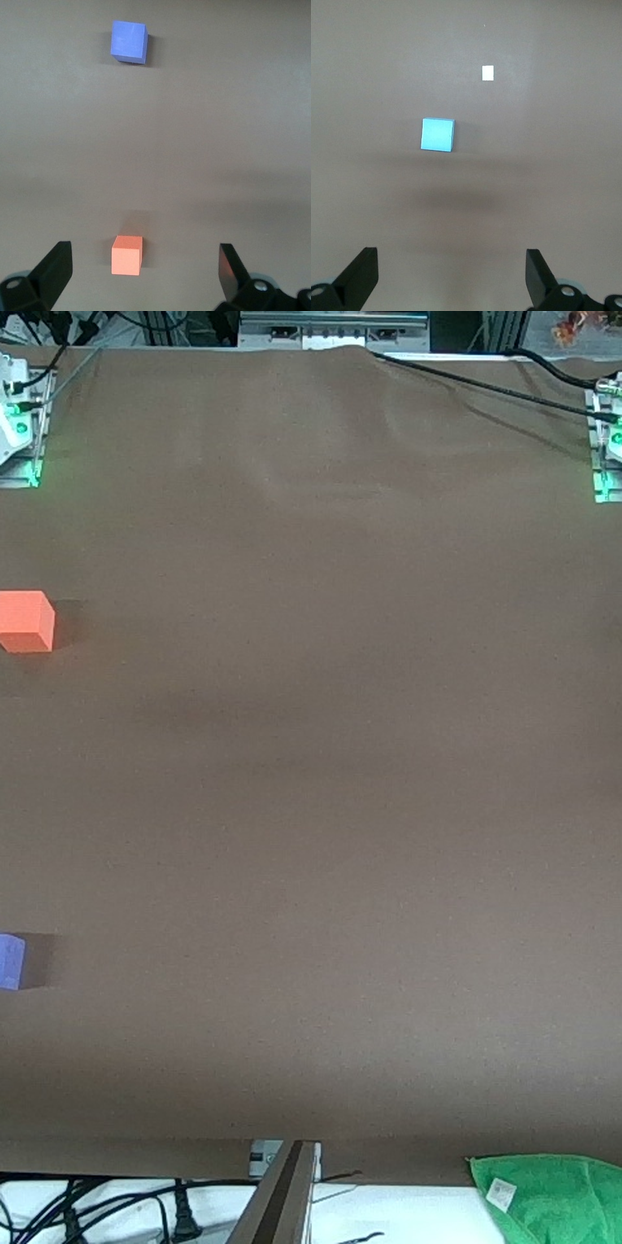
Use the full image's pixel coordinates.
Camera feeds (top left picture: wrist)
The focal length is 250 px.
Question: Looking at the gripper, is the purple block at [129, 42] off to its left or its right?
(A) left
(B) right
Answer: A

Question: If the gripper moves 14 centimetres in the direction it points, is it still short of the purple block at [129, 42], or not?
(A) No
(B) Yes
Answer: B

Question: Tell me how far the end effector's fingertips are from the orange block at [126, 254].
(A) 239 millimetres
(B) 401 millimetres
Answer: B

